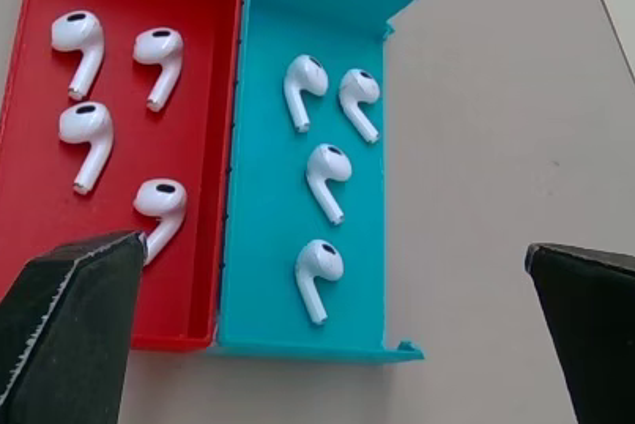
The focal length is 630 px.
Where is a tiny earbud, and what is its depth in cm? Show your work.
Pixel: (158, 46)
Edges: (158, 27), (158, 111)
Span in pixels = 111 - 27 = 84 px
Actual span ≈ 3.1 cm
Depth = focal length · actual span / span in pixels = 630 · 3.1 / 84 = 23.2 cm
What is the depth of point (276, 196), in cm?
23.0
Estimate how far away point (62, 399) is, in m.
0.068
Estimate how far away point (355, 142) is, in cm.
24.9
